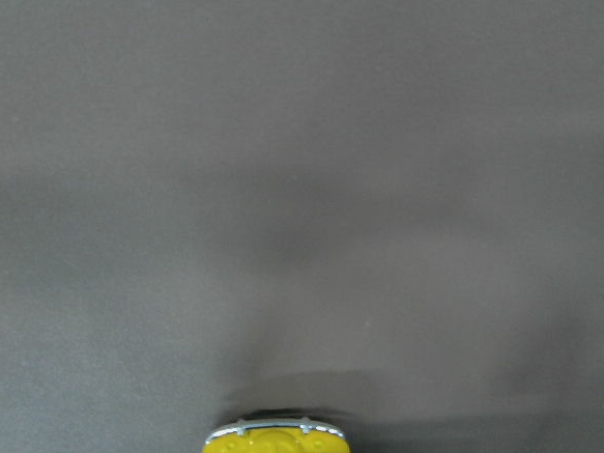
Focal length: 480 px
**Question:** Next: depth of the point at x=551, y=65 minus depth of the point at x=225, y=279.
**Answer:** -23 millimeters

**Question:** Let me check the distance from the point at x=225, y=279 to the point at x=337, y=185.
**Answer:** 41 millimeters

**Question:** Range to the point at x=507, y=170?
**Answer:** 120 millimeters

